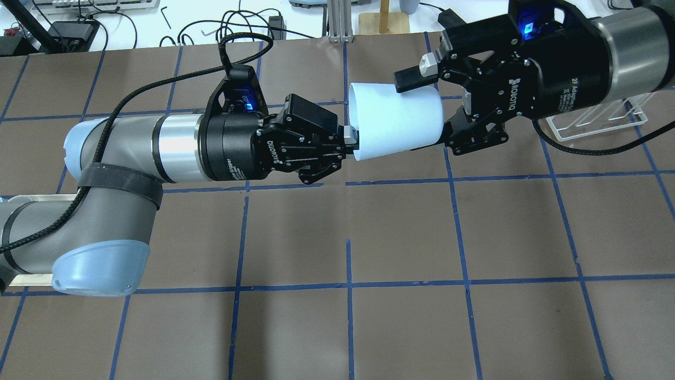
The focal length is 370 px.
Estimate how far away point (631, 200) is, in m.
0.831
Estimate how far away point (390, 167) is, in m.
0.899
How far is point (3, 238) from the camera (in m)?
0.343
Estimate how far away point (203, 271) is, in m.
0.817
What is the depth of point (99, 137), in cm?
38.1
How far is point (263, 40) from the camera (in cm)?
110.6
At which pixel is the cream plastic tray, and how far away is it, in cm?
(26, 279), 82.3 cm
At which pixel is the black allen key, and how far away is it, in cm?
(163, 15), 128.2 cm
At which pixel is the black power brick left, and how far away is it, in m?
(70, 30), 1.230 m
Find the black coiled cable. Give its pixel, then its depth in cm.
(232, 18), 122.9 cm
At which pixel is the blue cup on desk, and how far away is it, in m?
(408, 7), 1.181 m
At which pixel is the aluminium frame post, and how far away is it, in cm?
(340, 11), 97.0 cm
